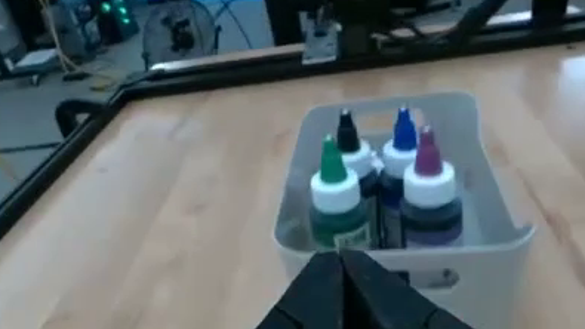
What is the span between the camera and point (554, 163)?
1.413 ft

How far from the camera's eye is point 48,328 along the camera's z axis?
35.6 cm

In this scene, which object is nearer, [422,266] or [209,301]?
[422,266]

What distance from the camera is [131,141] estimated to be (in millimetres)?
631

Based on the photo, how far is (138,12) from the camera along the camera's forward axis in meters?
4.861

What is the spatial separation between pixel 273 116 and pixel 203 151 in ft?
0.359

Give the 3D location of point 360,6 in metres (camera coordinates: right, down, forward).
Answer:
(0.095, -0.221, 0.679)

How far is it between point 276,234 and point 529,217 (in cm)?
21.8

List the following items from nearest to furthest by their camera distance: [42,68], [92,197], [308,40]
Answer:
[92,197], [308,40], [42,68]

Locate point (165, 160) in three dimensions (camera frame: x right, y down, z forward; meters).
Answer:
(-0.151, -0.004, 0.566)

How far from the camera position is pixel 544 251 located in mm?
341

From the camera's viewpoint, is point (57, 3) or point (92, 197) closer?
point (92, 197)

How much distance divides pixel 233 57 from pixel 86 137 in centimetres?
29.6

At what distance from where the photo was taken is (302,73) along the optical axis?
72.3 centimetres

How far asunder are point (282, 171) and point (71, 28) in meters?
4.376

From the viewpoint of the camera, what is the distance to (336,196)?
270 mm

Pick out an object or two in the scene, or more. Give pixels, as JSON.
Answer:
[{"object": "tray", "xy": [486, 239]}]

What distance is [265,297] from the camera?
0.348 m
